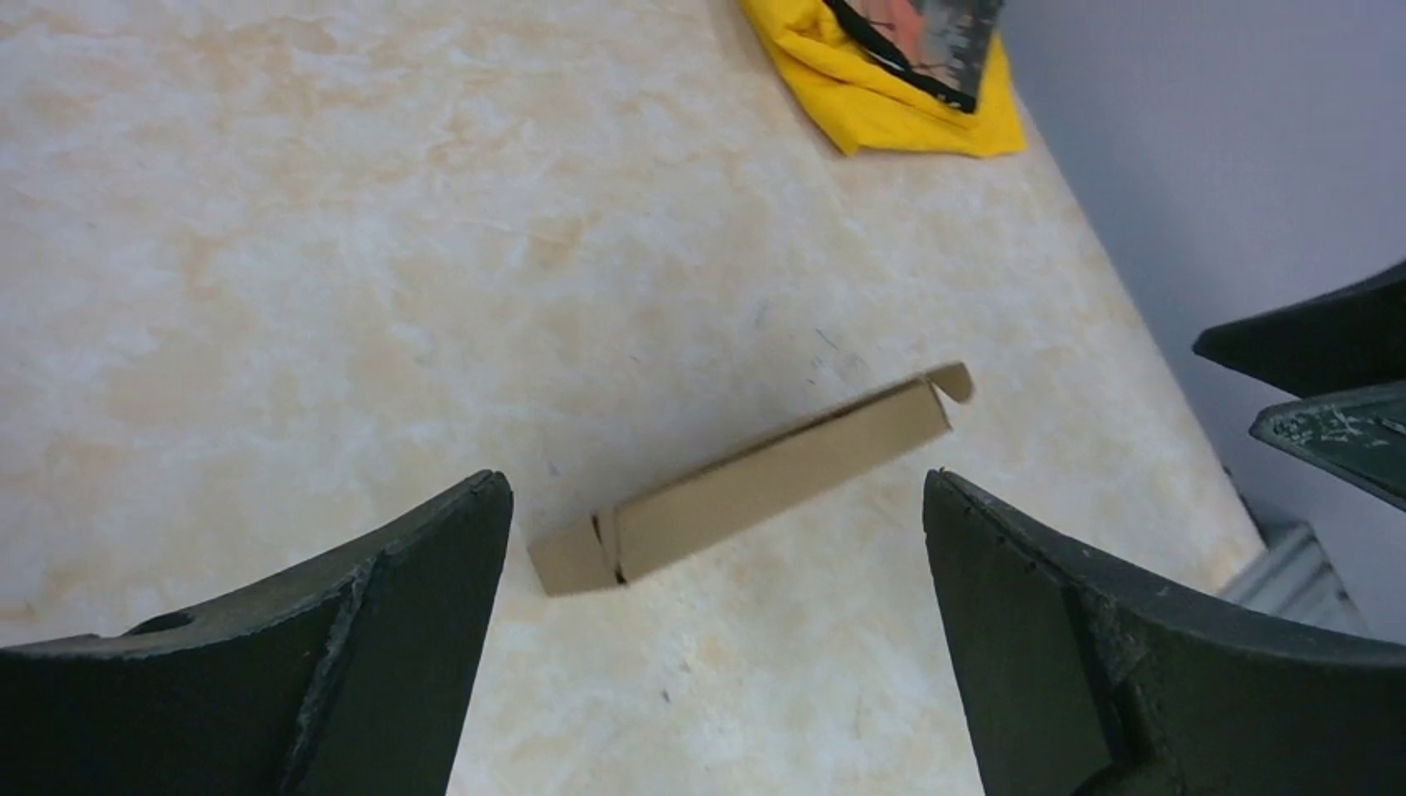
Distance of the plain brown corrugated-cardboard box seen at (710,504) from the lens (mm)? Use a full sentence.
The plain brown corrugated-cardboard box seen at (710,504) lies at roughly 308 mm from the camera.
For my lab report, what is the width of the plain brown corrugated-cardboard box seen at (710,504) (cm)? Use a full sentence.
The plain brown corrugated-cardboard box seen at (710,504) is approximately 3.2 cm in width.
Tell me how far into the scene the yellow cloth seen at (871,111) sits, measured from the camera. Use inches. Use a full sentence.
Seen from the camera, the yellow cloth seen at (871,111) lies at a depth of 23.0 in.
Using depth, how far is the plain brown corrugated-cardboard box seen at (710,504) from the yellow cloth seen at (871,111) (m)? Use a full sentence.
The segment joining the plain brown corrugated-cardboard box seen at (710,504) and the yellow cloth seen at (871,111) has a length of 0.415 m.
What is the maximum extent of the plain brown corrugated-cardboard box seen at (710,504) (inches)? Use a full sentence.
End to end, the plain brown corrugated-cardboard box seen at (710,504) spans about 9.8 in.
